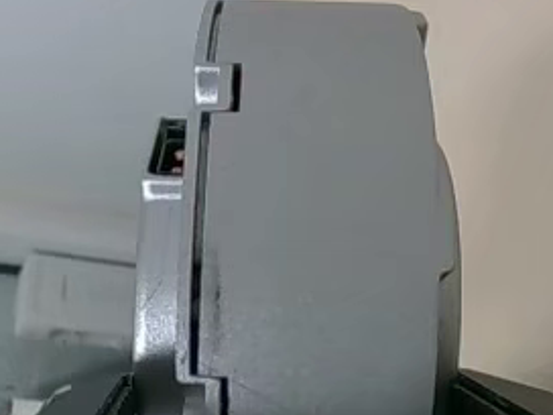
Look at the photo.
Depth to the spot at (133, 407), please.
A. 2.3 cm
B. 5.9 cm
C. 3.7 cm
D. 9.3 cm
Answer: D
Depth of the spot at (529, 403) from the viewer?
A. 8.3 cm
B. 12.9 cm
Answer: A
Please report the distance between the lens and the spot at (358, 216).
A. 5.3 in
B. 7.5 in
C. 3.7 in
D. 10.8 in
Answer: C
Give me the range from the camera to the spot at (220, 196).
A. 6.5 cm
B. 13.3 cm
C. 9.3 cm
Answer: C
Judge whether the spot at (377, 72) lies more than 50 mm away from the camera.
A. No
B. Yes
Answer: B
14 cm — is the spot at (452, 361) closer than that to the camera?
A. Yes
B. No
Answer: A
